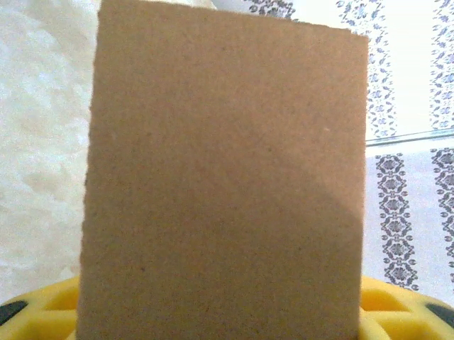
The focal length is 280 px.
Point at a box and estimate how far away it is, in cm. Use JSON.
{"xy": [227, 184], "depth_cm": 5.3}
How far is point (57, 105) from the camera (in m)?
0.230
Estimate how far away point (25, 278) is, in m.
0.199
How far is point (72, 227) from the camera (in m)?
0.230
